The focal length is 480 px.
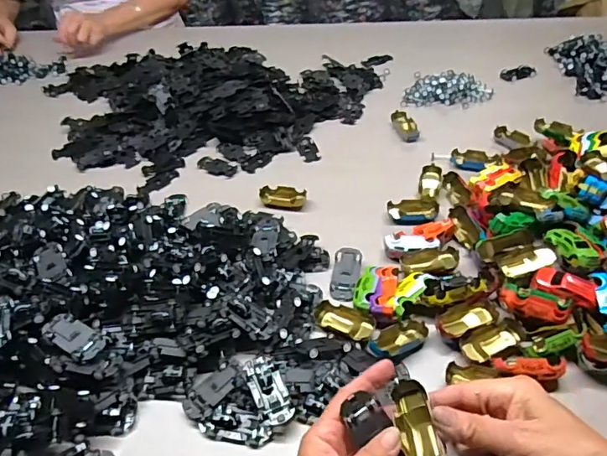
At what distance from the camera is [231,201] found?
2.147 feet

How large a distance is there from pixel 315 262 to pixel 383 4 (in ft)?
6.41

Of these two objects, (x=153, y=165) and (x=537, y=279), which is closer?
(x=537, y=279)

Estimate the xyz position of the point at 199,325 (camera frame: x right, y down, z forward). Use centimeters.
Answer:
(-10.3, 9.6, 46.9)

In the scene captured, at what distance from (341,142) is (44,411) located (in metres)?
0.53

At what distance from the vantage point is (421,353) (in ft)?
1.55

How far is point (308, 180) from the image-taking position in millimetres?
687

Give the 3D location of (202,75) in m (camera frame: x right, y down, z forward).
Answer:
(-0.174, -0.263, 0.825)

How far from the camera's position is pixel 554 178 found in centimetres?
60.2

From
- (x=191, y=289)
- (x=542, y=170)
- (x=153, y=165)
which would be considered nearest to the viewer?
(x=191, y=289)

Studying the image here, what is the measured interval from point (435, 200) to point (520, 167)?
0.387 feet

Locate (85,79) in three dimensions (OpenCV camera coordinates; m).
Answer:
(-0.434, -0.297, 0.953)

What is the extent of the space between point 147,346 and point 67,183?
14.49 inches

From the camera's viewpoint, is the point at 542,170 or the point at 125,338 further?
the point at 542,170

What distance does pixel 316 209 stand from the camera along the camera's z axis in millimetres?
640

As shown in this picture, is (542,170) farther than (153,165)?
No

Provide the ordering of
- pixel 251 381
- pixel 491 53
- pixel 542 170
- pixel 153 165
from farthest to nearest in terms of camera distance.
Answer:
pixel 491 53, pixel 153 165, pixel 542 170, pixel 251 381

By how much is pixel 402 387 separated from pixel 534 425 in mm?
97

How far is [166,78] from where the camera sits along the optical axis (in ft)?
2.74

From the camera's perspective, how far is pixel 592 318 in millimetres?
467

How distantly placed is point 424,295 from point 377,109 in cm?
41.5

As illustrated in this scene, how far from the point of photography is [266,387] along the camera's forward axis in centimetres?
43.4

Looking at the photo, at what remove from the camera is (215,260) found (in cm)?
53.8
